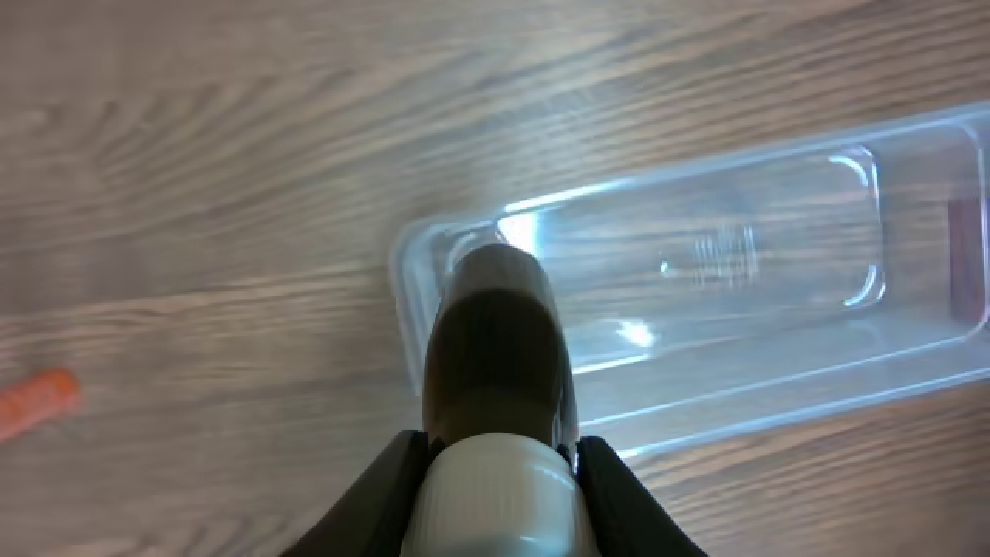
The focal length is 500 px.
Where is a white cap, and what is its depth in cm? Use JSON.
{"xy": [500, 500], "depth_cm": 6.8}
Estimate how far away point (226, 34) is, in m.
0.30
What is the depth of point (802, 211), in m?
0.33
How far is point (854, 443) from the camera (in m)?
0.36
